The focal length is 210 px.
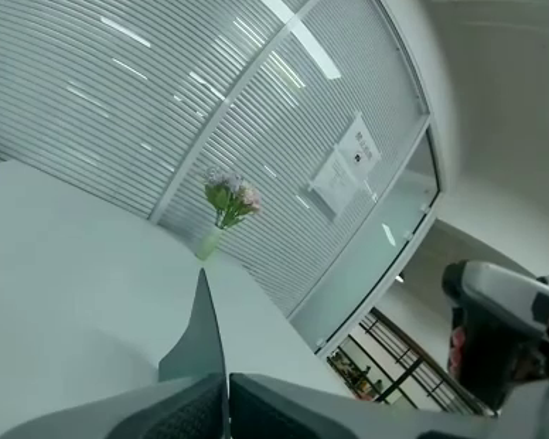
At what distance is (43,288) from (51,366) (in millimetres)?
123

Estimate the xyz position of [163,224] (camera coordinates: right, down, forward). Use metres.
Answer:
(-0.424, 0.007, 0.748)

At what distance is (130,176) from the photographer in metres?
0.64

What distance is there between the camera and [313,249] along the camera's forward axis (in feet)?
4.10

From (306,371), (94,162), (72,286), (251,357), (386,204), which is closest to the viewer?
(72,286)

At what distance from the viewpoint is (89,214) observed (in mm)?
436

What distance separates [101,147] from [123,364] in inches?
27.21

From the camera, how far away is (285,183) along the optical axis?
1.00m

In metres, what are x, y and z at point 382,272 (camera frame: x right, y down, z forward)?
(1.050, 0.465, 1.965)

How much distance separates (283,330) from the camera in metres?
0.58

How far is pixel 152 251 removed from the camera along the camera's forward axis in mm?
491

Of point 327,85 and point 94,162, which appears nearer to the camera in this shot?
point 94,162

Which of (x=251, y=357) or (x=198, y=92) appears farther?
(x=198, y=92)

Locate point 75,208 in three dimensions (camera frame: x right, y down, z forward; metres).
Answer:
(-0.505, -0.056, 0.408)

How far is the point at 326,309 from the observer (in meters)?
1.69

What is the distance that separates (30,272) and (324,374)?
67.3 cm

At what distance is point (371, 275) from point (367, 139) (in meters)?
1.20

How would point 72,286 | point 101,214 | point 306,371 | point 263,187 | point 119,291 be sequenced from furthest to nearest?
1. point 263,187
2. point 101,214
3. point 306,371
4. point 119,291
5. point 72,286

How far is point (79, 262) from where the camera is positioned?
259mm

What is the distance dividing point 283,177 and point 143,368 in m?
0.91

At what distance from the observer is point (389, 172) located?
1.40m

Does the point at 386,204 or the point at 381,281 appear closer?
the point at 386,204

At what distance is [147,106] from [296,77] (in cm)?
59.8
